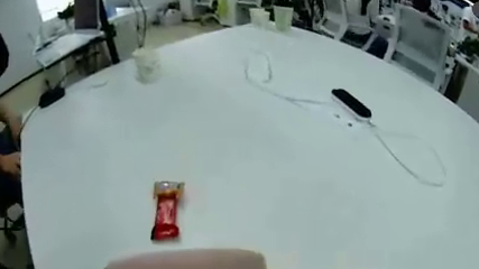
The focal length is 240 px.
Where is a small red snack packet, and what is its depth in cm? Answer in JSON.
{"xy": [167, 192], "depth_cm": 31.1}
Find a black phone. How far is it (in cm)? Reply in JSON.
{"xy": [359, 109], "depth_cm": 43.1}
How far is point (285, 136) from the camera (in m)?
0.403
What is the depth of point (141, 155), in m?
0.399
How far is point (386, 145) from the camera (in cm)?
36.9
